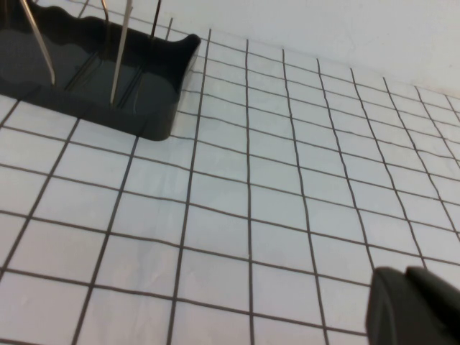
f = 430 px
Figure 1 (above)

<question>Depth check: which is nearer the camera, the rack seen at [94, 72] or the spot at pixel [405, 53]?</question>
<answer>the rack seen at [94, 72]</answer>
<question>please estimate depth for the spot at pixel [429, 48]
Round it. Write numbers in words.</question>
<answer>twenty-three inches</answer>
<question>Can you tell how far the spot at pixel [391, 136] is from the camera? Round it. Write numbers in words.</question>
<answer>nineteen inches</answer>
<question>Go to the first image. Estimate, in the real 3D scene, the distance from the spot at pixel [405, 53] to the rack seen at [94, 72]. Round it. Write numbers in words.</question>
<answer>sixteen inches</answer>
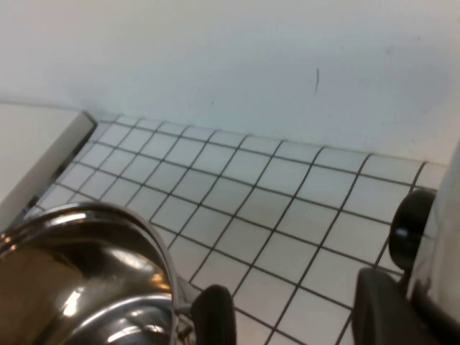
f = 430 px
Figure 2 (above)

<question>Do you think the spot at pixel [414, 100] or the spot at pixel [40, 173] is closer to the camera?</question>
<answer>the spot at pixel [414, 100]</answer>
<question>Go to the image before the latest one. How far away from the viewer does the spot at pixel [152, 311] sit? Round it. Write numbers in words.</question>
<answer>ten inches</answer>
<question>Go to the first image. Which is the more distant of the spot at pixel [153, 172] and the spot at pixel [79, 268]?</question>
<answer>the spot at pixel [153, 172]</answer>
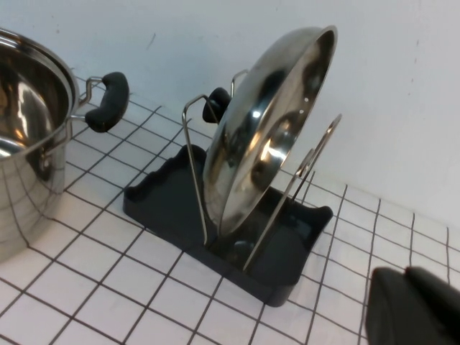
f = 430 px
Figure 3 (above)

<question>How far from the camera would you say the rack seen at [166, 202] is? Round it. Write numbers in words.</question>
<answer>twenty inches</answer>
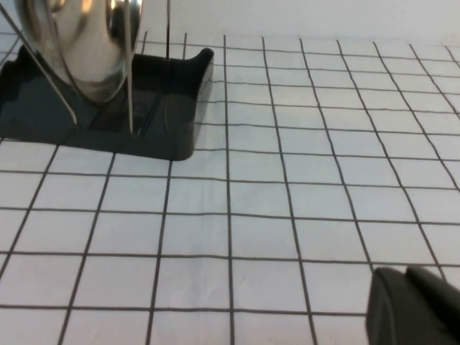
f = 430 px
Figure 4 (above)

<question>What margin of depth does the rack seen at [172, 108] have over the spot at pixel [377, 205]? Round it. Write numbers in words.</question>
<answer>three inches</answer>
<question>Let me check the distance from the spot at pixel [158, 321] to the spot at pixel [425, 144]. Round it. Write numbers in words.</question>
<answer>twelve inches</answer>
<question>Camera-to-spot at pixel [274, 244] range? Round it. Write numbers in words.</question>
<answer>twelve inches</answer>
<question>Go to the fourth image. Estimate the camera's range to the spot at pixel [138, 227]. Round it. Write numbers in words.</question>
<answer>twelve inches</answer>
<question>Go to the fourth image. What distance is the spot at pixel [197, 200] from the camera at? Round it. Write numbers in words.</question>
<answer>thirteen inches</answer>
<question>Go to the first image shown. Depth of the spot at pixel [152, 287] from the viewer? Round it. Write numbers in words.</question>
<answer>ten inches</answer>
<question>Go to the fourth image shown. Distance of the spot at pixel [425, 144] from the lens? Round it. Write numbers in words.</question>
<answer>sixteen inches</answer>
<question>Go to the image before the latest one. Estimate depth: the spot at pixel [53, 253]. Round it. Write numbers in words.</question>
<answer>sixteen inches</answer>
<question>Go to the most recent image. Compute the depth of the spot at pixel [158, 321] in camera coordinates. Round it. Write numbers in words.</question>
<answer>ten inches</answer>
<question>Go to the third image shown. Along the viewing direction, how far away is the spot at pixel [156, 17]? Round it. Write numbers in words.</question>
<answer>twenty-three inches</answer>
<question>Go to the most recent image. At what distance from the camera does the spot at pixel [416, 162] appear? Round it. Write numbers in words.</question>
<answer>fifteen inches</answer>
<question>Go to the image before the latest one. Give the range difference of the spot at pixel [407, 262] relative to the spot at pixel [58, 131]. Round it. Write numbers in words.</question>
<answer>eight inches</answer>
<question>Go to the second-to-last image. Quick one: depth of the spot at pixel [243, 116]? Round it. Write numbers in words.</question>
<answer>thirteen inches</answer>
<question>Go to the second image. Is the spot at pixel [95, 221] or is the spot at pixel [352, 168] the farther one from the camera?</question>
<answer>the spot at pixel [352, 168]</answer>
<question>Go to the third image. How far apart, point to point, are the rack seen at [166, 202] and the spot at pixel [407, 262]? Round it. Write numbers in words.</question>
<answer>twelve inches</answer>
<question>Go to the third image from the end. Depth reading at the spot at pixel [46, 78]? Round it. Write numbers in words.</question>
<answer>twenty-six inches</answer>
